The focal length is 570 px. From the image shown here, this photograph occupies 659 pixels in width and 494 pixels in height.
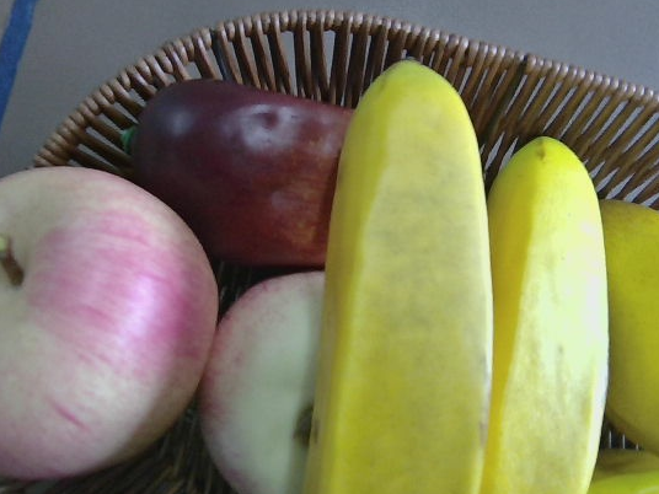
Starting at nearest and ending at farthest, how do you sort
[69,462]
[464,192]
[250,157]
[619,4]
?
[464,192], [69,462], [250,157], [619,4]

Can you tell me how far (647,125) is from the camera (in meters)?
0.210

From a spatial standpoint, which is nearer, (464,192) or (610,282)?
(464,192)

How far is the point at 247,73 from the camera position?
204 mm

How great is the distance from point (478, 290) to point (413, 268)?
1.3 cm

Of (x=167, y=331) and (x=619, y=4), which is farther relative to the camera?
(x=619, y=4)

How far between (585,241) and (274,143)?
0.088 m

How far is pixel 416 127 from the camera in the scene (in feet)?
0.392

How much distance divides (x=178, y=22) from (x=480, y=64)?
125mm

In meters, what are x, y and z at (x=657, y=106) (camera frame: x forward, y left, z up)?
(0.203, -0.115, 0.049)

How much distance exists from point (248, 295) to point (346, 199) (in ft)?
0.171

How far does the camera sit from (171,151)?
17.1 cm

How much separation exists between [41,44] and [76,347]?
0.531 feet

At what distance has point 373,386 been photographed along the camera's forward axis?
0.355 feet

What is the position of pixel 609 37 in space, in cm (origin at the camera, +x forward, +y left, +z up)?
(24.9, -12.1, 9.1)

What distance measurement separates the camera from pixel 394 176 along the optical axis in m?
0.115

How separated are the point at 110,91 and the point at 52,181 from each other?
53 mm

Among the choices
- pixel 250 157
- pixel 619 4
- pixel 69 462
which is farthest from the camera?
pixel 619 4

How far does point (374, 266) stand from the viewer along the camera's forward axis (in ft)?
0.364

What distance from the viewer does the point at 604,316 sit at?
13.4 cm

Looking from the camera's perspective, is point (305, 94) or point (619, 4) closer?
point (305, 94)

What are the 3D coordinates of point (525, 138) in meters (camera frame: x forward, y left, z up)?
(0.220, -0.075, 0.042)

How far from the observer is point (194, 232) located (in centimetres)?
18.0
